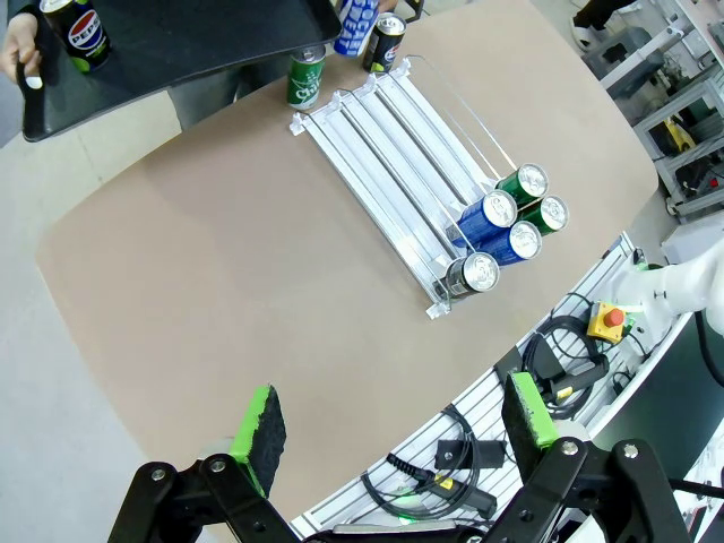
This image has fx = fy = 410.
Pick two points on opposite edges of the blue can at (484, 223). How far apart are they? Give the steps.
Physical size ≈ 5.0 cm
Edges: (472, 205), (492, 235)
Size in pixels = √((492 − 472)² + (235 − 205)²) = 36 px
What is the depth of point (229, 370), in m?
0.56
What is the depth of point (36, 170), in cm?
131.5
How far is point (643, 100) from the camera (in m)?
2.05
